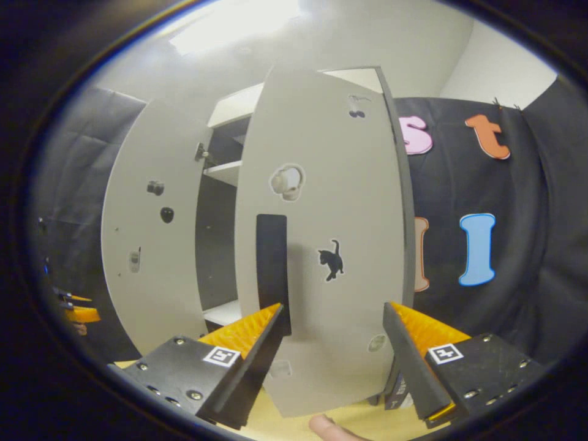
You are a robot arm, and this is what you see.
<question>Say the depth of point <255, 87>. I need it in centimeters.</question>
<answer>approx. 50.2 cm</answer>
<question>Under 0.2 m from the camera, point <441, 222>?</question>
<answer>no</answer>
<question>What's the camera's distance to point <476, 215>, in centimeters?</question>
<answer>approx. 50.4 cm</answer>
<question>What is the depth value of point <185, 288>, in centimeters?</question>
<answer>approx. 43.1 cm</answer>
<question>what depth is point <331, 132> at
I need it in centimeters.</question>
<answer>approx. 28.3 cm</answer>
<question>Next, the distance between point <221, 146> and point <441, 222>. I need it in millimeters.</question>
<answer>approx. 842 mm</answer>
